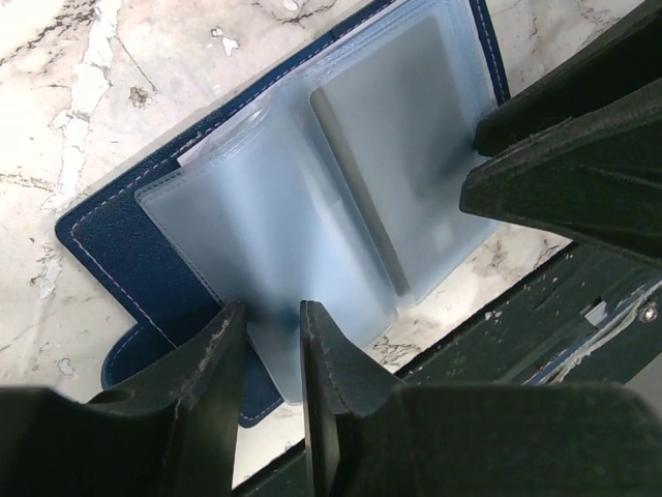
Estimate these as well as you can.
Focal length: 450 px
Which of pixel (166,101) or pixel (570,272) is the shorter distance from the camera? Tell me briefly.
=> For pixel (166,101) versus pixel (570,272), closer to the camera is pixel (166,101).
7.7 centimetres: is pixel (290,405) farther than that from the camera?
=> Yes.
Am I right that pixel (290,474) is closer to the camera than pixel (636,42), or not?
=> No.
I want to know how far pixel (182,206) is from the camera. Tell me briefly.
=> Seen from the camera, pixel (182,206) lies at a depth of 13.4 centimetres.
